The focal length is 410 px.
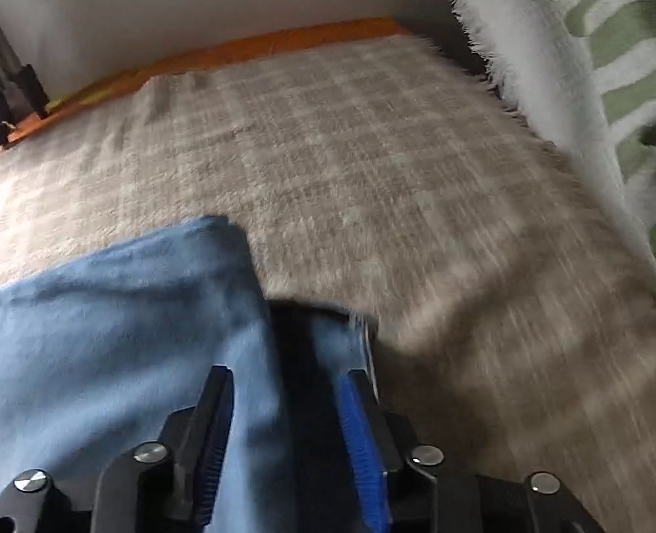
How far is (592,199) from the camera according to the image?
25.0cm

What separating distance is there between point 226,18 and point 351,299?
37.8cm

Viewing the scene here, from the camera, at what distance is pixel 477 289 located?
20.4cm

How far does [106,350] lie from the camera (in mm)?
139

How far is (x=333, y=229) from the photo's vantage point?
0.231 metres

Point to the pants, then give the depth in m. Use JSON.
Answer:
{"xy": [69, 375], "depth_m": 0.136}

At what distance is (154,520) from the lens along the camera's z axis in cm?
6.0

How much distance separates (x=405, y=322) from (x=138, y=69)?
414 millimetres

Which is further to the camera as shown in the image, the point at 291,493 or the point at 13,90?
the point at 13,90

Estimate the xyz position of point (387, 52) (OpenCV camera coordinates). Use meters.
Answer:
(0.064, -0.209, 0.359)

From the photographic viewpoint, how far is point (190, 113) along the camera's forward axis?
31.6 cm

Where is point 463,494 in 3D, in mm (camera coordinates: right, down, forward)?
(26, 42, 64)

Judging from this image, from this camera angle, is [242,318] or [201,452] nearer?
[201,452]

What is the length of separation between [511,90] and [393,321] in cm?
25.3

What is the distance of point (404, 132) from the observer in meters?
0.281

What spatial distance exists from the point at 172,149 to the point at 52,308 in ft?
0.581

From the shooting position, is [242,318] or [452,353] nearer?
[242,318]

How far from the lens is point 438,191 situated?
246mm
